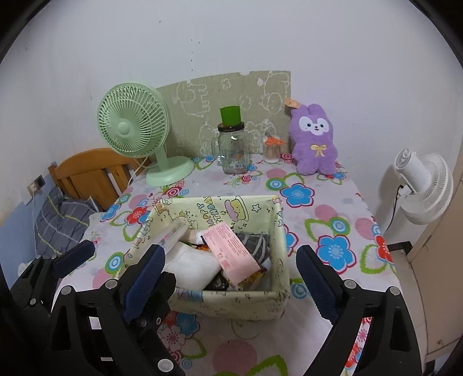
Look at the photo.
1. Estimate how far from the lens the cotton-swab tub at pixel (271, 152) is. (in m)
0.510 m.
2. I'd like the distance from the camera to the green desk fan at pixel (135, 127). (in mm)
358 mm.
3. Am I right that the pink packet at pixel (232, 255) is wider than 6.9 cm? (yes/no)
No.
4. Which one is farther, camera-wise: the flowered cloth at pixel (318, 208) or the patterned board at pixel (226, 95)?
The patterned board.
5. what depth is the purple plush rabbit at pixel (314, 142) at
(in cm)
42.2 cm.
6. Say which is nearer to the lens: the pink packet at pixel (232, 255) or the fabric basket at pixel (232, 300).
The fabric basket.
